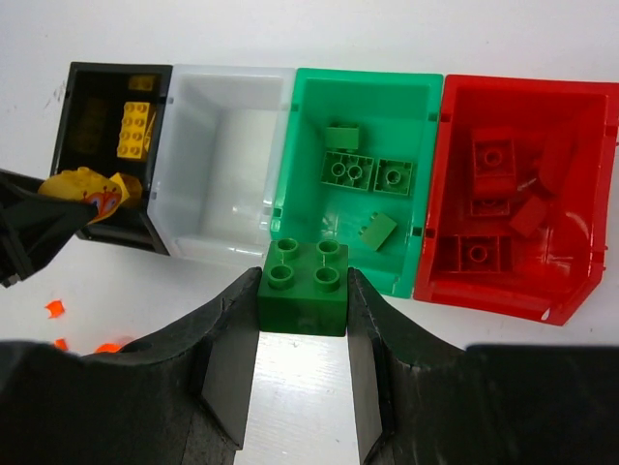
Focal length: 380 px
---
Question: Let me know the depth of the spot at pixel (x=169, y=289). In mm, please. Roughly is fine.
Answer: Somewhere near 422 mm.

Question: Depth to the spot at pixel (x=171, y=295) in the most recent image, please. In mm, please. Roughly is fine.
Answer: Approximately 421 mm.

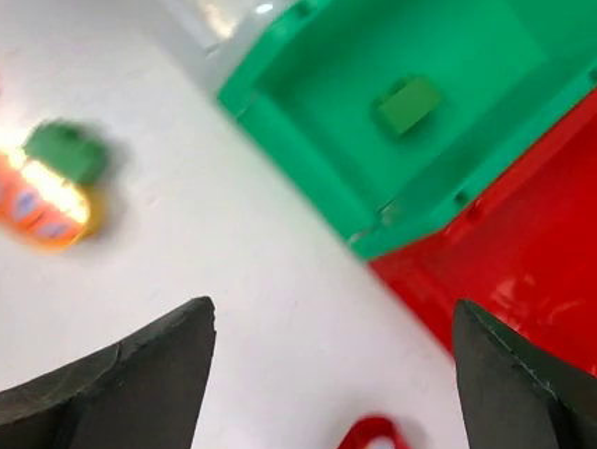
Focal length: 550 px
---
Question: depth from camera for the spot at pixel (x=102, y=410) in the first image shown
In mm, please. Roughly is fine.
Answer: It's 46 mm away.

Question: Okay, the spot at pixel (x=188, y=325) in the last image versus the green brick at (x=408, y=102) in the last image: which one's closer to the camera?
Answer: The closer one is the spot at pixel (x=188, y=325) in the last image.

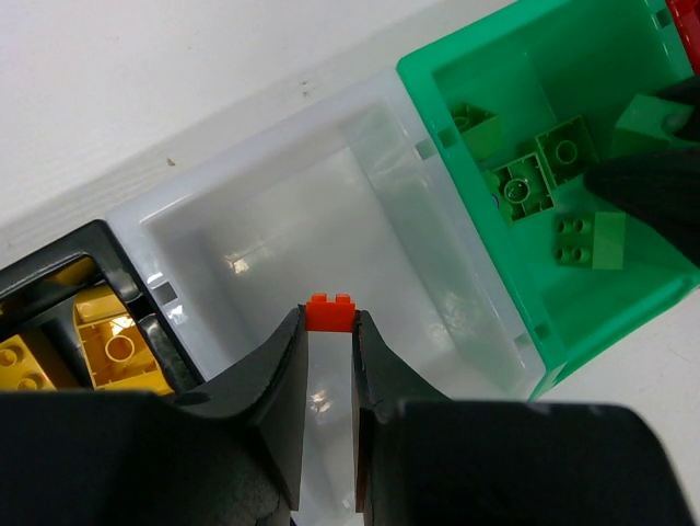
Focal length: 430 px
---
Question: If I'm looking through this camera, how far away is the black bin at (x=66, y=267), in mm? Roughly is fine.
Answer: 151 mm or so.

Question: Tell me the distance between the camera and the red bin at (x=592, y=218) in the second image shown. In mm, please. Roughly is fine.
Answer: Looks like 339 mm.

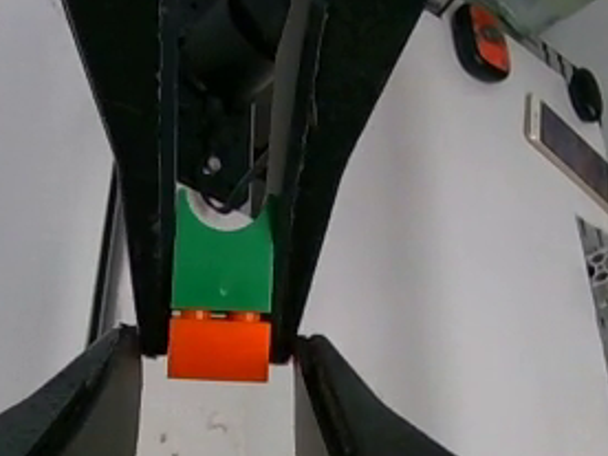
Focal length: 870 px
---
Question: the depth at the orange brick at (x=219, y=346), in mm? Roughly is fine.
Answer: 137 mm from the camera.

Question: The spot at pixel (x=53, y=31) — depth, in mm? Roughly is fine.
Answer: Its depth is about 525 mm.

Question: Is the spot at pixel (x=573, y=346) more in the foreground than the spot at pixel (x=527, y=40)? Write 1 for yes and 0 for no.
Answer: 1

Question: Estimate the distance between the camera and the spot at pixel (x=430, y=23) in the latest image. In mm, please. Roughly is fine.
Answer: Somewhere near 876 mm.

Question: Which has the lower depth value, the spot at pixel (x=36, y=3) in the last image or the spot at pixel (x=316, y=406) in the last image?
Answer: The spot at pixel (x=316, y=406) in the last image, it seems.

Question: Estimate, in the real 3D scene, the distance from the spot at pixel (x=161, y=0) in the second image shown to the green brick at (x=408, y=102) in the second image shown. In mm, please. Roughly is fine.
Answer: 135 mm

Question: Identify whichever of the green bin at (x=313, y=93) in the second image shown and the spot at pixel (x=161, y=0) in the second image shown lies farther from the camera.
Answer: That's the green bin at (x=313, y=93) in the second image shown.

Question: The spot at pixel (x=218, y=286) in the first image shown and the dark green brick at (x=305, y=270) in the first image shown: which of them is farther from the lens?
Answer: The spot at pixel (x=218, y=286) in the first image shown, I'd say.

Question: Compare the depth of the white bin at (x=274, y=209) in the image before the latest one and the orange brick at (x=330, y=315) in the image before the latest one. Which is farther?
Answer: Looks like the white bin.

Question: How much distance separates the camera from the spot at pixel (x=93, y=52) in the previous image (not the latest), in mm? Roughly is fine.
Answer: Depth: 216 mm.

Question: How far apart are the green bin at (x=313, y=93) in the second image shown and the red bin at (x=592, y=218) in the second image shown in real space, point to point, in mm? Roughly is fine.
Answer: Best guess: 195 mm.

